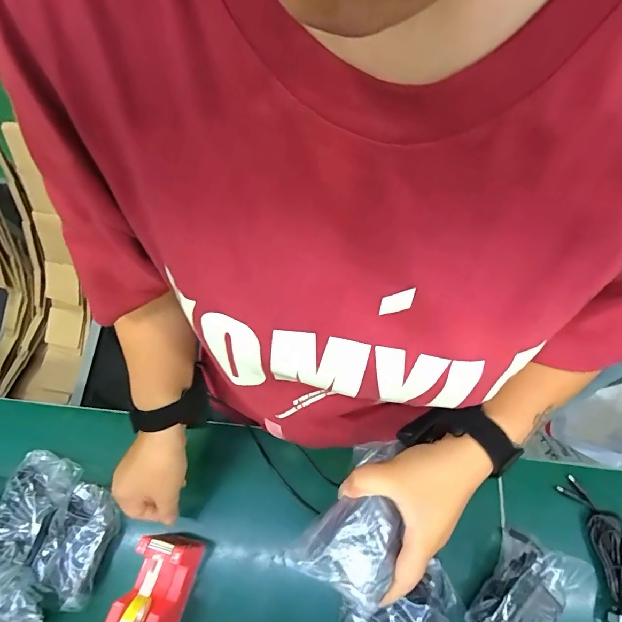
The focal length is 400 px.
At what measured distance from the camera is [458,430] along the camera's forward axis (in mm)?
310

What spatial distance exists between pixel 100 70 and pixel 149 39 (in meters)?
0.03

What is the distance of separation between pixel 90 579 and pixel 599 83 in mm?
569

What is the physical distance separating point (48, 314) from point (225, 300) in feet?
2.62

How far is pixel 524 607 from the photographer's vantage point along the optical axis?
1.238 ft

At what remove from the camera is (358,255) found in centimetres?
19.6

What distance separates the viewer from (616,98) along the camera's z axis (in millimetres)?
161

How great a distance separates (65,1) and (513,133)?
18.2 centimetres

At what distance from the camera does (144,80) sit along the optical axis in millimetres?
177

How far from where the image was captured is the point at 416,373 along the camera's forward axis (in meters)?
0.22

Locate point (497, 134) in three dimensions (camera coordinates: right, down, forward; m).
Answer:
(0.075, -0.069, 0.167)

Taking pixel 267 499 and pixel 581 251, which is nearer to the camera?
pixel 581 251

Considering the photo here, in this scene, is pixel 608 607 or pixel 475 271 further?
pixel 608 607

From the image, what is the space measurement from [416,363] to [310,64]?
0.487ft

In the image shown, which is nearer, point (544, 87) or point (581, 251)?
point (544, 87)

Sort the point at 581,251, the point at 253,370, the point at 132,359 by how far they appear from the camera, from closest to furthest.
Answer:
1. the point at 581,251
2. the point at 253,370
3. the point at 132,359

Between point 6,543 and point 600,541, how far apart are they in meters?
0.66

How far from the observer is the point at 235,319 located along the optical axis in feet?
0.72

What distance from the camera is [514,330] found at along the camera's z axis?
211 millimetres

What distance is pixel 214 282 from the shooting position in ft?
0.71

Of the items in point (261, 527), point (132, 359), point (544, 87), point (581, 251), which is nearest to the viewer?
point (544, 87)

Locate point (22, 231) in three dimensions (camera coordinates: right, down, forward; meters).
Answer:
(-0.601, -0.161, 0.851)

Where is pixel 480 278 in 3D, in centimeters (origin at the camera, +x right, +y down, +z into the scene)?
(8.5, -1.5, 20.0)
